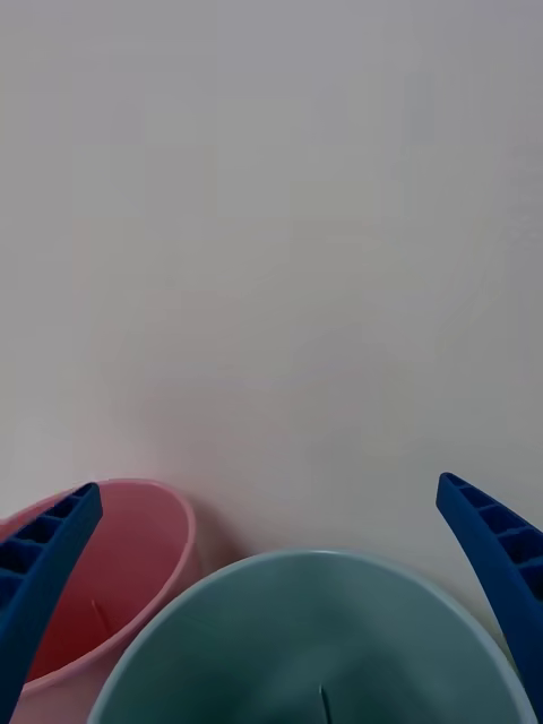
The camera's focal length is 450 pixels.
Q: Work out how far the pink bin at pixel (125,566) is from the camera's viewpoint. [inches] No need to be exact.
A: 14 inches
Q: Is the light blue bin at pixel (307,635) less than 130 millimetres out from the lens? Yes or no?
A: No
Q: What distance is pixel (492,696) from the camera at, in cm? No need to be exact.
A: 17 centimetres
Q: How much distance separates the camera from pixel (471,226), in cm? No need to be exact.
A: 17 centimetres
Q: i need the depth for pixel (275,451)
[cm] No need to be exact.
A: 26 centimetres
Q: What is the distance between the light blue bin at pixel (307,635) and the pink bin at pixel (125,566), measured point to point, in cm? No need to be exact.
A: 18 centimetres
